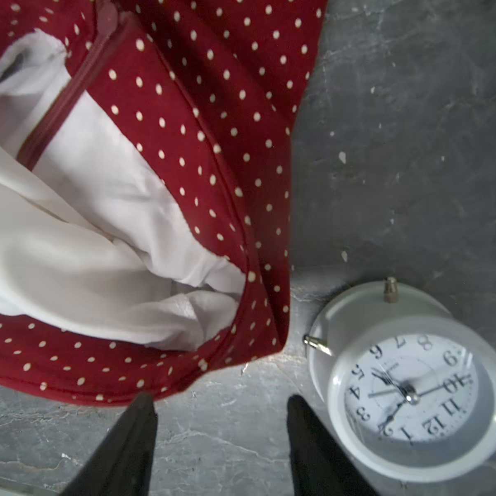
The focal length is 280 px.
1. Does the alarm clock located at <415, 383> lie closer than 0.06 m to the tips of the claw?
No
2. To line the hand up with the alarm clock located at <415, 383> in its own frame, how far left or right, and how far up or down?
Right 0.097 m and down 0.033 m
